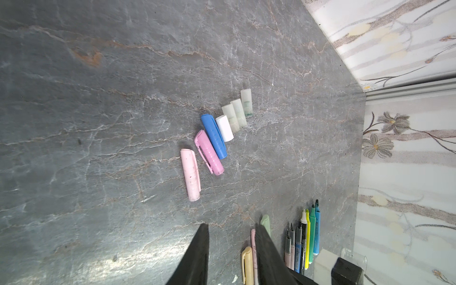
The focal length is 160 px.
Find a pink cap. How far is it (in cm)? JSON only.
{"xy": [201, 140], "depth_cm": 19.0}
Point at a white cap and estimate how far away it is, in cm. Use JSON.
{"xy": [222, 120], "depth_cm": 20.4}
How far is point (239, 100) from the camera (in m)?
0.22
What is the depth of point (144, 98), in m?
0.16
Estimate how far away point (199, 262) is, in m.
0.06
